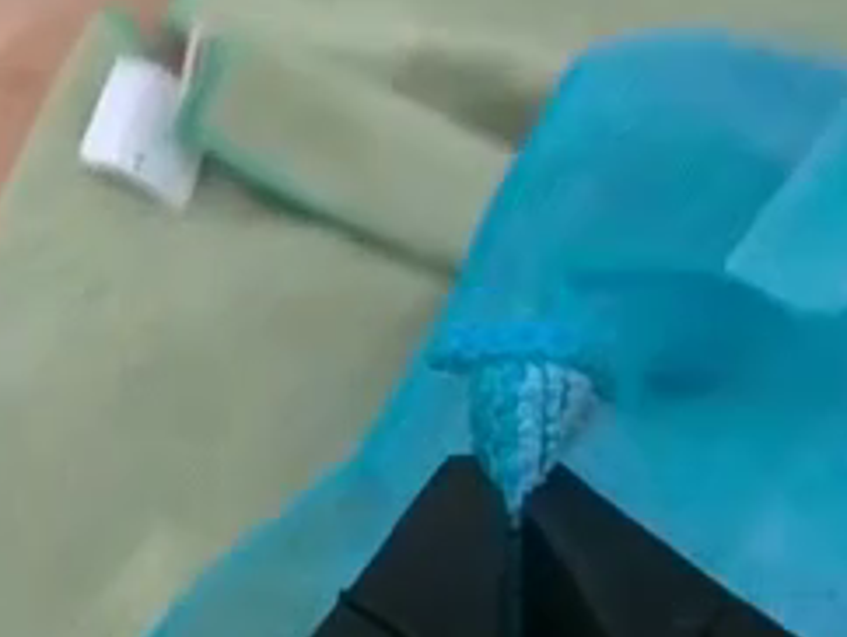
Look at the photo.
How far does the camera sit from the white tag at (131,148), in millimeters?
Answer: 326
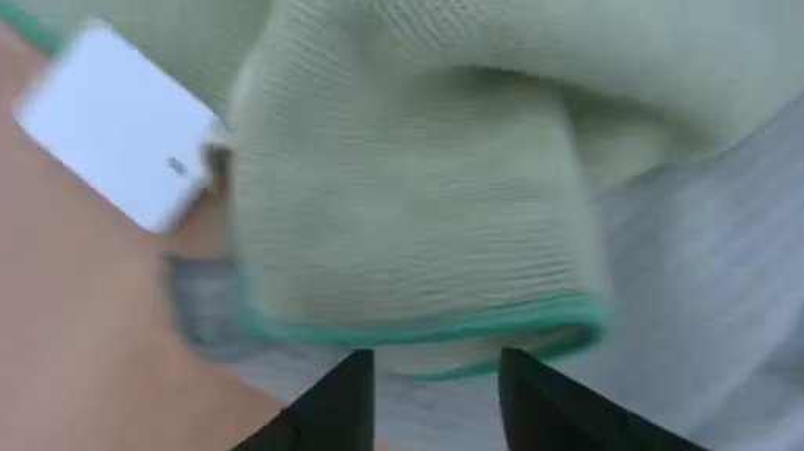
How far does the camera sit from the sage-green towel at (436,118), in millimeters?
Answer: 124
